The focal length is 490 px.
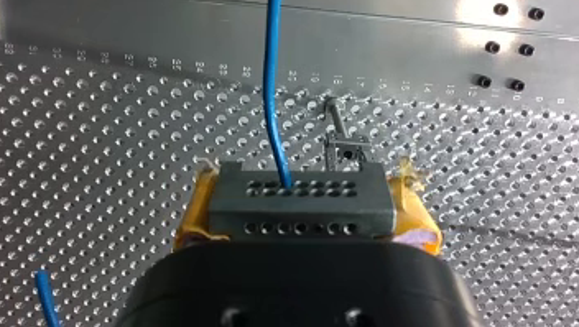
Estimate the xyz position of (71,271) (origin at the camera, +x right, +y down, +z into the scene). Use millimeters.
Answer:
(-220, 110, 505)

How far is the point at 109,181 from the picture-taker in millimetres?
466

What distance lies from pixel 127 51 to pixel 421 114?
26.3cm

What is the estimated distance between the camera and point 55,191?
47.1 centimetres

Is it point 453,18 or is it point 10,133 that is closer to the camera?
point 453,18

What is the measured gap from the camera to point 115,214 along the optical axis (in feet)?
1.572

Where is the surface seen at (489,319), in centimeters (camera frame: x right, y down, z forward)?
(21.4, 16.7, 52.7)

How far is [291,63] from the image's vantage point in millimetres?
423

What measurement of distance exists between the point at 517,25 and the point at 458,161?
129mm

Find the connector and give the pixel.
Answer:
(296, 201)

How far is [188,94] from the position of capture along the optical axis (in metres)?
0.434

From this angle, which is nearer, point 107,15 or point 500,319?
point 107,15

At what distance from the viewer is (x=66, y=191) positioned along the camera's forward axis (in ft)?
1.544

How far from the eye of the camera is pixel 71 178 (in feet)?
1.526

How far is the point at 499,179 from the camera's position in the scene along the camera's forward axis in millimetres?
464

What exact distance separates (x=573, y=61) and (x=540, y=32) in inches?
1.63

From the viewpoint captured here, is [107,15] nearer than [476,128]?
Yes

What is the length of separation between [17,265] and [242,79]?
30.0 centimetres
